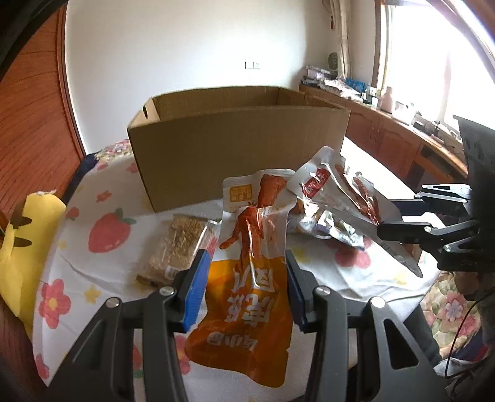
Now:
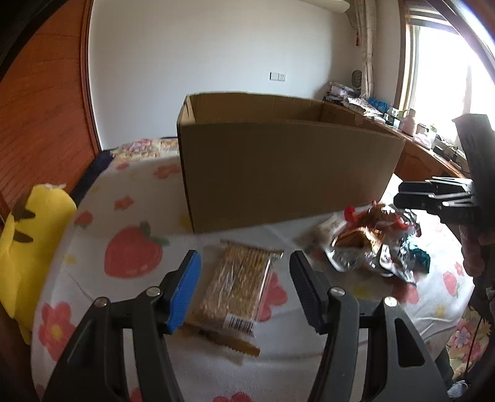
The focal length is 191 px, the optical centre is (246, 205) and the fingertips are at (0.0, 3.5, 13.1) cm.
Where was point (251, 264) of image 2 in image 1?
[190, 229]
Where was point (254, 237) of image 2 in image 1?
[201, 210]
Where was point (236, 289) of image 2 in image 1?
[176, 248]
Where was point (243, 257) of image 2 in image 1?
[184, 224]
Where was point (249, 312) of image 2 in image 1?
[183, 264]
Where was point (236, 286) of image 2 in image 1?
[176, 246]
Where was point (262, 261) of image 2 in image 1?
[199, 226]
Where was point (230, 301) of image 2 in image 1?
[171, 257]
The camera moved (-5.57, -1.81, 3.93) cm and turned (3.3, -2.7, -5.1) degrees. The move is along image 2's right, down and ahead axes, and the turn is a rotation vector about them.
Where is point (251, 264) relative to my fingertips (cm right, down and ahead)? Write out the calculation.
Match in image 1: (190, 229)
Lens distortion: small
With the camera's turn undone = (190, 229) rotated by (-3.3, 2.7, 5.1) degrees = (197, 235)
Shift in x = 197 - 251 = -54 px
Pixels from centre = 197 - 246 = -49 px
Depth = (focal length * move right - pixels from centre * move ahead) / shift = (191 * (-5.57) - (-49) * 3.93) / (-54) = (-1063.87 - (-192.57)) / (-54) = -871.3 / (-54) = 16.1 cm
Right of the camera = (x - centre x) * depth / focal length = (251 - 246) * 16.1 / 191 = 0.4 cm
Down from the camera = (y - centre y) * depth / focal length = (264 - 205) * 16.1 / 191 = 5.0 cm
From the fingertips = (right, down, depth) - fingertips = (0.4, 5.0, 16.1) - (0.0, 3.5, 13.1) = (0.4, 1.5, 3.0) cm
Is that point where the fingertips would close? no
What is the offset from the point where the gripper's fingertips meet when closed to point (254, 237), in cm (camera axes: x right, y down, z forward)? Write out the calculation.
Match in image 1: (201, 210)
Lens distortion: small
With the camera's turn undone = (201, 210) rotated by (-3.3, 2.7, 5.1) degrees = (210, 217)
Shift in x = 210 - 254 = -44 px
Pixels from centre = 210 - 246 = -36 px
Depth = (focal length * move right - pixels from centre * move ahead) / shift = (191 * (-5.57) - (-36) * 3.93) / (-44) = (-1063.87 - (-141.48)) / (-44) = -922.39 / (-44) = 21.0 cm
Right of the camera = (x - centre x) * depth / focal length = (254 - 246) * 21.0 / 191 = 0.9 cm
Down from the camera = (y - centre y) * depth / focal length = (237 - 205) * 21.0 / 191 = 3.5 cm
From the fingertips = (right, down, depth) - fingertips = (0.9, 3.5, 21.0) - (0.0, 3.5, 13.1) = (0.9, 0.0, 7.9) cm
Is that point where the fingertips would close? no
